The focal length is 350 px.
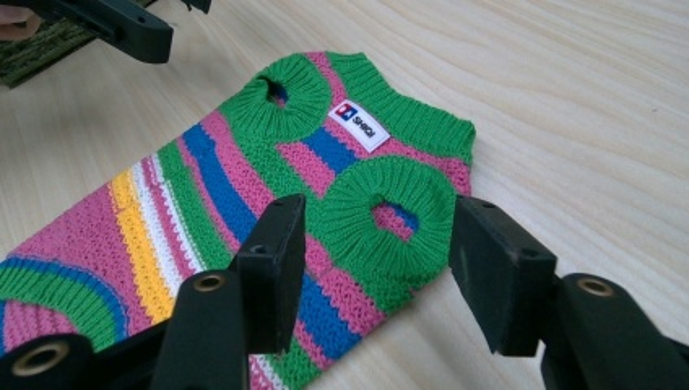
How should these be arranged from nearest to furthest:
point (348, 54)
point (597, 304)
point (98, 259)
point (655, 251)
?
point (597, 304) → point (655, 251) → point (98, 259) → point (348, 54)

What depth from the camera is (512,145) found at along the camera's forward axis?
171mm

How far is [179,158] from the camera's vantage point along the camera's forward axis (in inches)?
8.07

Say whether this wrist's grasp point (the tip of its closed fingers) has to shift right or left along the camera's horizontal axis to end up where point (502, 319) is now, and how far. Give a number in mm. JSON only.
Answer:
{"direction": "right", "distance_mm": 24}

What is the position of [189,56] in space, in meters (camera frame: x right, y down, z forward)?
(-0.116, -0.106, 0.265)

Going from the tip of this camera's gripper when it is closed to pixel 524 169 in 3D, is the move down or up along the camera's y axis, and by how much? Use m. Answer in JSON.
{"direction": "up", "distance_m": 0.020}

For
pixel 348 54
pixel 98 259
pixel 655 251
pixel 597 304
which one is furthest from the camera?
pixel 348 54

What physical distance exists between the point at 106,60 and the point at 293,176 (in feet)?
0.73

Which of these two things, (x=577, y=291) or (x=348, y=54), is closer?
(x=577, y=291)

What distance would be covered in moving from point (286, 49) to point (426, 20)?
3.71 inches

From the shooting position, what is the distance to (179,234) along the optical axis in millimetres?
182

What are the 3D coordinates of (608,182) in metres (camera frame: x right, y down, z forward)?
(0.116, -0.006, 0.153)

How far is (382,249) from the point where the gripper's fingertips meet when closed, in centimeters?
4.3

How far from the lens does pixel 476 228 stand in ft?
0.28

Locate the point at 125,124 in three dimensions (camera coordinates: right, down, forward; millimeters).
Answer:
(-152, -50, 245)

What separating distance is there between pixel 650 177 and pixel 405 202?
0.10m

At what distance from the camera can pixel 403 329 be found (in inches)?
5.69

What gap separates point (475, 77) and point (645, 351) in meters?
0.17

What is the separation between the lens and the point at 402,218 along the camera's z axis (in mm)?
166

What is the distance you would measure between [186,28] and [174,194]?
165mm

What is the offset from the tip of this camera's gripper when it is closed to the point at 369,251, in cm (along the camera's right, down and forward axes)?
(0.2, 1.5, 4.0)

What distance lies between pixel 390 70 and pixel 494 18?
0.07 m

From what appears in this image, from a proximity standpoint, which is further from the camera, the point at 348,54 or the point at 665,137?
the point at 348,54

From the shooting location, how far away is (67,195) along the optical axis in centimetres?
22.6

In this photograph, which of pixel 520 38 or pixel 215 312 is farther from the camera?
pixel 520 38

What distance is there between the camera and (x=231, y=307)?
6.2 centimetres

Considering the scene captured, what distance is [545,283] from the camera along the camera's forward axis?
69 mm
